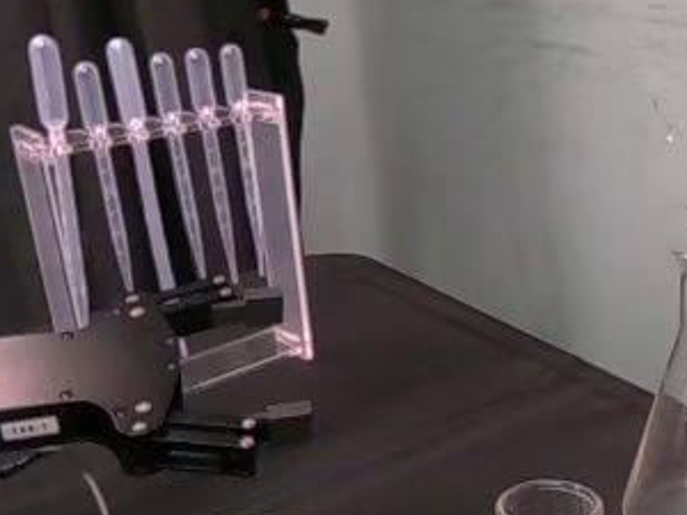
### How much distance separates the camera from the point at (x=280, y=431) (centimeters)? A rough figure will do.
39 cm.

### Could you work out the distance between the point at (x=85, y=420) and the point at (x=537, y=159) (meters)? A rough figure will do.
0.77 m.

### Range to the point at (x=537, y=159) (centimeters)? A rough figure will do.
106 cm.

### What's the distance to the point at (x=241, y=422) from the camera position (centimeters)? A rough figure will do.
39 cm.

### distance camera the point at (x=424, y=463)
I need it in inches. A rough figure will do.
21 in.

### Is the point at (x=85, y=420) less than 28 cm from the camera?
No.

